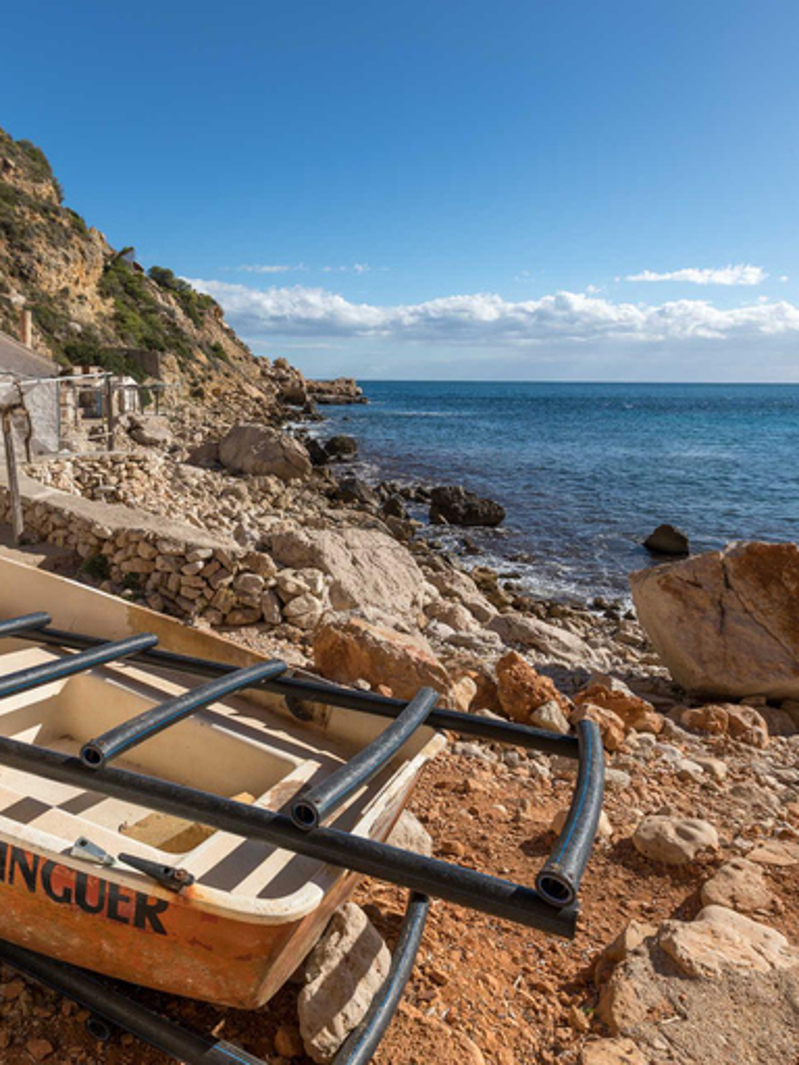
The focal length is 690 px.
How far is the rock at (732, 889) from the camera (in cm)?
331.2
